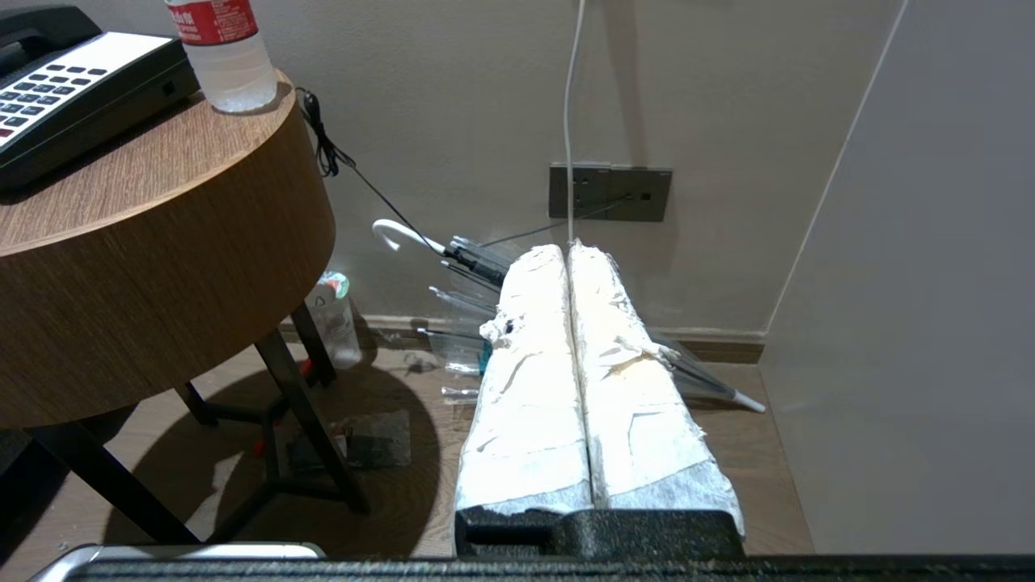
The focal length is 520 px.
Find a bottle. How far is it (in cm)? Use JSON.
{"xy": [224, 47], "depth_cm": 45.0}
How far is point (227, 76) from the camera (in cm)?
46.5
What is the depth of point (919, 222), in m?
0.55
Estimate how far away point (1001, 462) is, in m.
0.44
